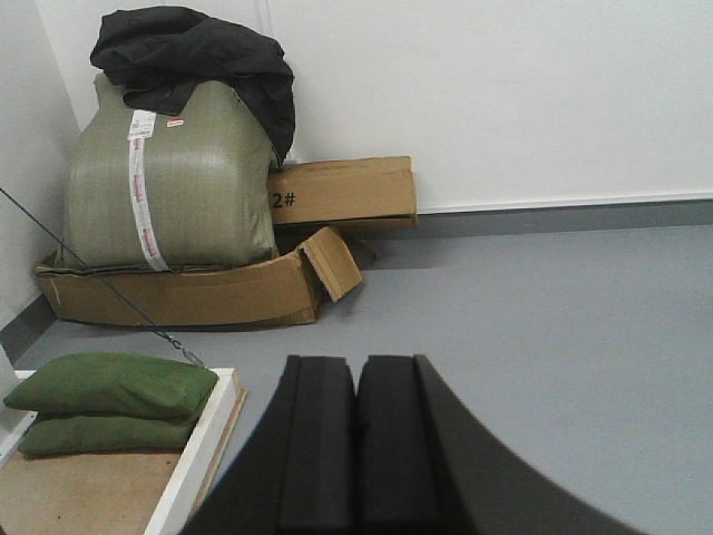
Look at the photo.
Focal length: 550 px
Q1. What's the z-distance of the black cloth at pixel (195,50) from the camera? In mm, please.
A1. From where the picture was taken, the black cloth at pixel (195,50) is about 1630 millimetres away.

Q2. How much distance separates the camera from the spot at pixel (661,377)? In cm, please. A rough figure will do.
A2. From the lens, the spot at pixel (661,377) is about 136 centimetres away.

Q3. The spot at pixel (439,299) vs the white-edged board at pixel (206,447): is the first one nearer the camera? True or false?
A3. False.

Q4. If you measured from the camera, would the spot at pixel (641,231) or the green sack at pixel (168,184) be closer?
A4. Depth-wise, of the spot at pixel (641,231) and the green sack at pixel (168,184), the nearer is the green sack at pixel (168,184).

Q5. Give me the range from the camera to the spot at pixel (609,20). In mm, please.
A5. The spot at pixel (609,20) sits 1717 millimetres from the camera.

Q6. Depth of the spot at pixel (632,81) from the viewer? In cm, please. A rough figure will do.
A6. Measured from the camera, the spot at pixel (632,81) is 180 centimetres away.

